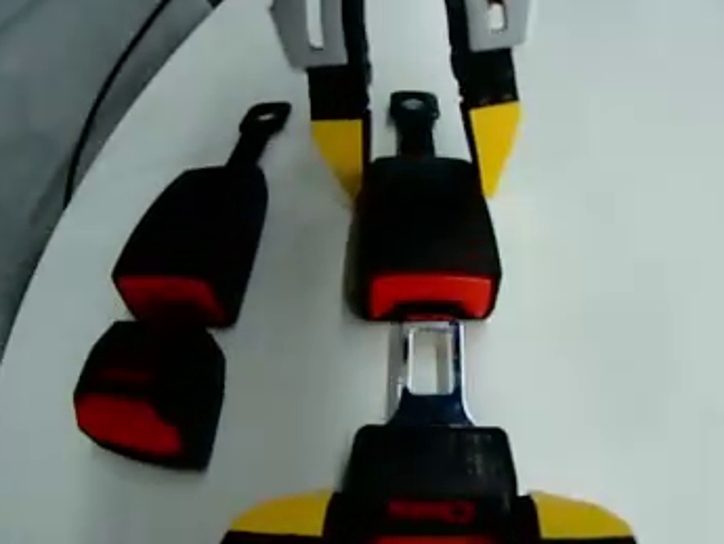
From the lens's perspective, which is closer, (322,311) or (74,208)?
(322,311)

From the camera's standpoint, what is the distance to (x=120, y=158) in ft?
0.83

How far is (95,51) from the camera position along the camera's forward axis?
0.934ft

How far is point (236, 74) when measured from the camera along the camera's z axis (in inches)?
11.93

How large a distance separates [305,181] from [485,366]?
127 mm

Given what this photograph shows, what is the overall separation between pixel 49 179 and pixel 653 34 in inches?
22.59

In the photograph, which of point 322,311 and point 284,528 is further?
point 322,311

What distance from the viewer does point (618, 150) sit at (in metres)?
0.23

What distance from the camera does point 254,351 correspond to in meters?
0.17

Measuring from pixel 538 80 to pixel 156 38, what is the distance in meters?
0.35

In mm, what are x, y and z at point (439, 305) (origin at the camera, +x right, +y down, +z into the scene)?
(27, 12, 156)

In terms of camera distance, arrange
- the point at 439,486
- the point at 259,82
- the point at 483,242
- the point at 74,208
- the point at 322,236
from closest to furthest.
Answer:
1. the point at 439,486
2. the point at 483,242
3. the point at 322,236
4. the point at 74,208
5. the point at 259,82

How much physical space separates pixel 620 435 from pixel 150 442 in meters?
0.16

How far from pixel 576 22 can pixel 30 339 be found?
0.51 m

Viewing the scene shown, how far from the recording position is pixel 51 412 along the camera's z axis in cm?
15.4

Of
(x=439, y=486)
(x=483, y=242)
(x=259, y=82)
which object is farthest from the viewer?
(x=259, y=82)

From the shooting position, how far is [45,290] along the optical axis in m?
0.19

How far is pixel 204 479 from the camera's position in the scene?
13.7 cm

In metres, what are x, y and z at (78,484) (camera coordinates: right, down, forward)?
(-0.115, 0.080, 0.135)

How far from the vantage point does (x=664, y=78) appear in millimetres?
295

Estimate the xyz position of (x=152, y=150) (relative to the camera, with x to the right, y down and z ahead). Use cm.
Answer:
(-13.4, -7.8, 25.4)

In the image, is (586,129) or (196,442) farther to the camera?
(586,129)

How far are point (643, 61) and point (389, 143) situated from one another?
10.86 inches
